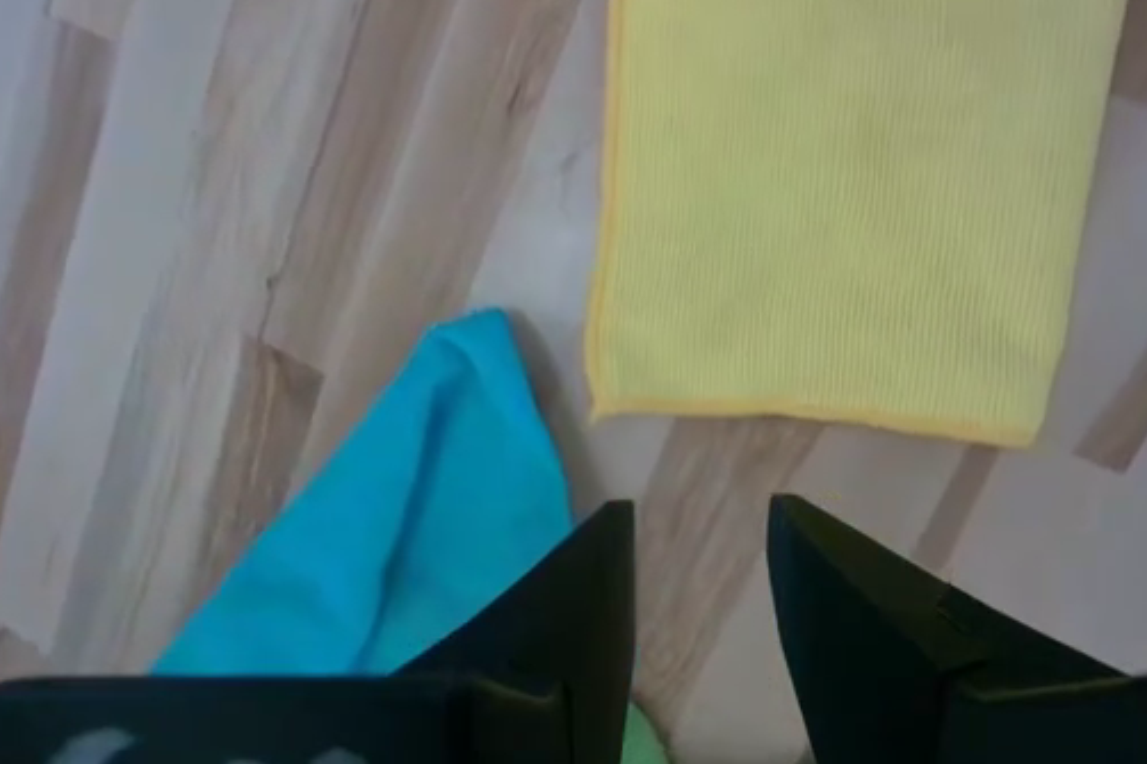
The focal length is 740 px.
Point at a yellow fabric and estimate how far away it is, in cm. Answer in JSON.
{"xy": [853, 122], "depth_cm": 22.7}
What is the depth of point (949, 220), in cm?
21.8
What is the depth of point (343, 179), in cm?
27.4
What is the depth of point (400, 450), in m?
0.264
